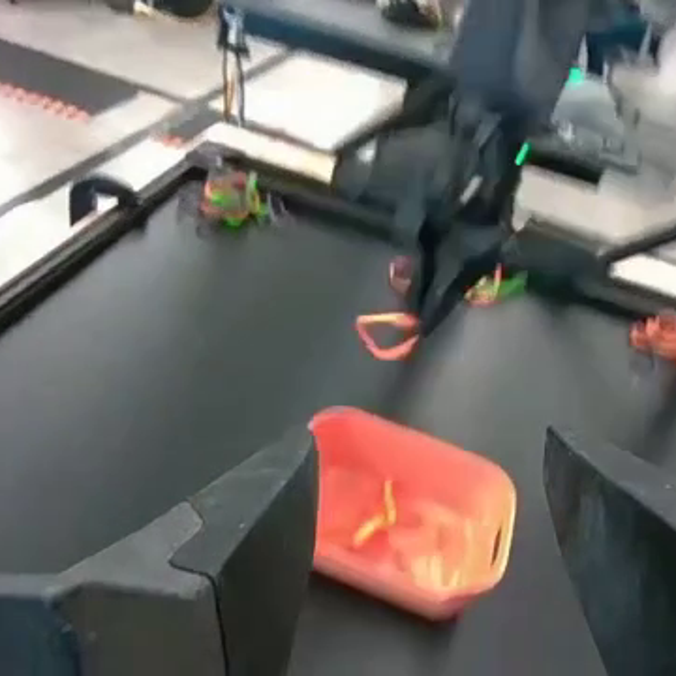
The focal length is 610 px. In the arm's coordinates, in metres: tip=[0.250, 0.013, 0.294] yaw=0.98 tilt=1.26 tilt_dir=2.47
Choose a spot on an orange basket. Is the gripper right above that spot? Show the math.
Orange basket: at (417, 498)
Going straight down, the gripper lands: below the image
Error right in the image ≈ 0.088 m
Error up in the image ≈ 0.220 m
Image right, in the arm's axes = (cos(yaw), sin(yaw)) = (cos(0.98), sin(0.98)) = (0.557, 0.830)
Image up, in the arm's axes = (-sin(yaw), cos(yaw)) = (-0.830, 0.557)
Move = error right × image right + error up × image up = 0.088 × (0.557, 0.830) + 0.220 × (-0.830, 0.557) = (-0.134, 0.196) m
New position = tip + move = (0.250, 0.013) + (-0.134, 0.196) = (0.116, 0.209) m
Distance to move = √((-0.134)² + 0.196²) = 0.237 m
Lined up (within 0.02 m)? 0.237 ≥ 0.02, so no
